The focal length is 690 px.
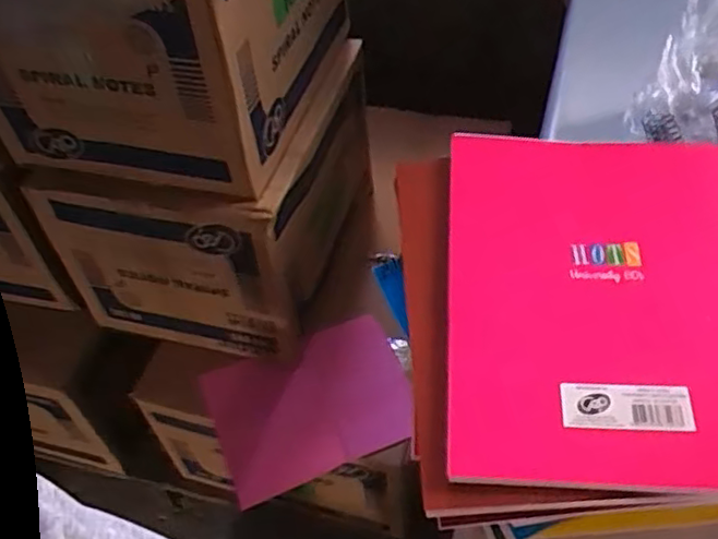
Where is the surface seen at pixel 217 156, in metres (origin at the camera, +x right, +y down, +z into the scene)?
(-0.157, -0.126, 0.767)

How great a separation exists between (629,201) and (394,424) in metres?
0.518

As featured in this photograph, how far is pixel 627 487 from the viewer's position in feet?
1.227

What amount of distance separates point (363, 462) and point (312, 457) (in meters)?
0.069

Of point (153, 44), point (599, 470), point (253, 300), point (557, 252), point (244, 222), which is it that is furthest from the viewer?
point (253, 300)

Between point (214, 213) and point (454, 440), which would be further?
point (214, 213)

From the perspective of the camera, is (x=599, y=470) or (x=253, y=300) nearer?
(x=599, y=470)

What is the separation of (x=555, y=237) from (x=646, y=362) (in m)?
0.099

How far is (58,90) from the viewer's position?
750 mm

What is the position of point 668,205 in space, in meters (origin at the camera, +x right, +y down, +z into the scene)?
(0.209, -0.043, 0.465)

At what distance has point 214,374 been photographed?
3.189 feet

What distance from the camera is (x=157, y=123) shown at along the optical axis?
29.63 inches

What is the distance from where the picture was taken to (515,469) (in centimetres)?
38.4

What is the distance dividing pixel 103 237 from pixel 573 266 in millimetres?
633

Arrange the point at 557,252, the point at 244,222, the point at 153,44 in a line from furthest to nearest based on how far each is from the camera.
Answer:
the point at 244,222 > the point at 153,44 > the point at 557,252

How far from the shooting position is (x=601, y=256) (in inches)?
17.97

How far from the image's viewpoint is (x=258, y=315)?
915 mm

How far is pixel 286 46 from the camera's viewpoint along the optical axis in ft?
2.678

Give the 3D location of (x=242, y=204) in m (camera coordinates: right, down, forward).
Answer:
(-0.134, -0.075, 0.797)

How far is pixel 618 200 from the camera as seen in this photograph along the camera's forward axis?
472 millimetres

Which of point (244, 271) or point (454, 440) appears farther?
point (244, 271)

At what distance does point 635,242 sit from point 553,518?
0.187 meters

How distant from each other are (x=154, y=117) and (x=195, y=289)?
25.1cm
